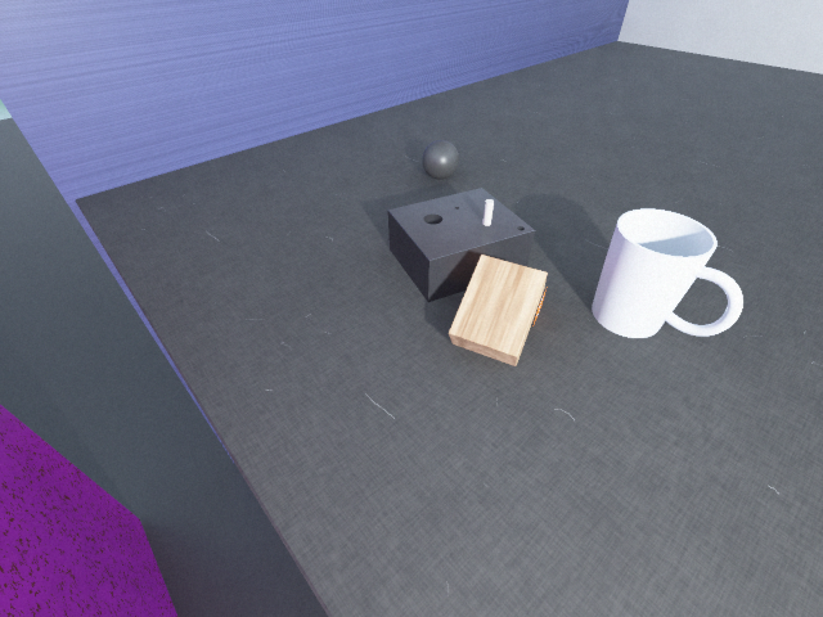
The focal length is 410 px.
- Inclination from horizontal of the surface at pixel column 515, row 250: 90 deg
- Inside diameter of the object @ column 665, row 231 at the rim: 7 centimetres
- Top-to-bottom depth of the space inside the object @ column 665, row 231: 10 centimetres
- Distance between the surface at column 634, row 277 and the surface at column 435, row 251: 18 centimetres
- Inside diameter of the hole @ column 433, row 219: 2 centimetres
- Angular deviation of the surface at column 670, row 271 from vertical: 3 deg
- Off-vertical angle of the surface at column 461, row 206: 90 deg
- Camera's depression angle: 43 deg
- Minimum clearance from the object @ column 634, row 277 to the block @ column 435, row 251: 8 centimetres
